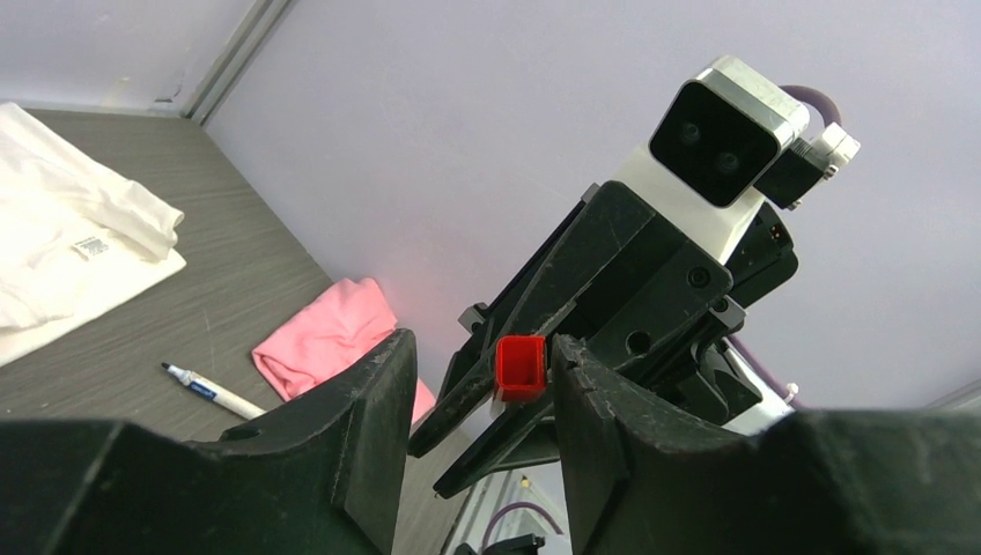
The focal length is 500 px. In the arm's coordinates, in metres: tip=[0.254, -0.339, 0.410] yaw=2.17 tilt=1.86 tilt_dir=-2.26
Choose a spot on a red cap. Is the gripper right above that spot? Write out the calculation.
Red cap: pixel (519, 361)
Going straight down, the gripper lands: below the image
Gap right in the image ≈ 0.001 m
Gap up in the image ≈ -0.023 m (measured parallel to the ground, though from here the point appears above the landing spot)
Image right, in the arm's axes = (cos(yaw), sin(yaw)) = (cos(2.17), sin(2.17)) = (-0.564, 0.826)
Image up, in the arm's axes = (-sin(yaw), cos(yaw)) = (-0.826, -0.564)
Move = gap right * image right + gap up * image up = 0.001 * (-0.564, 0.826) + (-0.023) * (-0.826, -0.564) = (0.018, 0.014) m
Target = tip + move = (0.254, -0.339) + (0.018, 0.014) = (0.272, -0.325) m
Distance to move = sqrt(0.018^2 + 0.014^2) = 0.023 m
Lined up (within 0.02 m)? 0.023 >= 0.02, so no
